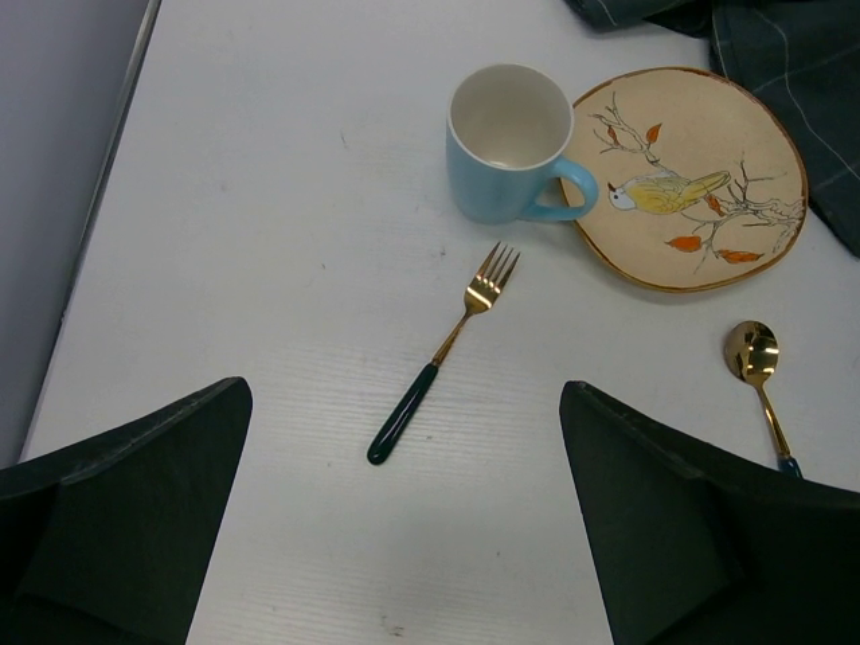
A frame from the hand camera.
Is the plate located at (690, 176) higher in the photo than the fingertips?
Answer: Yes.
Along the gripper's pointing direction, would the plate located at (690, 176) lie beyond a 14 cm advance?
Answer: Yes
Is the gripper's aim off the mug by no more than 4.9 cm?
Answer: No
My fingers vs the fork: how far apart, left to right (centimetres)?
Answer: That's 1.9 cm right.
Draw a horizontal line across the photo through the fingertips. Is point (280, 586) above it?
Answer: No.
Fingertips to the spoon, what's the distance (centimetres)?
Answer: roughly 34.3 cm
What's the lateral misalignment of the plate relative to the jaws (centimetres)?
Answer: 22.0 cm right, more or less.
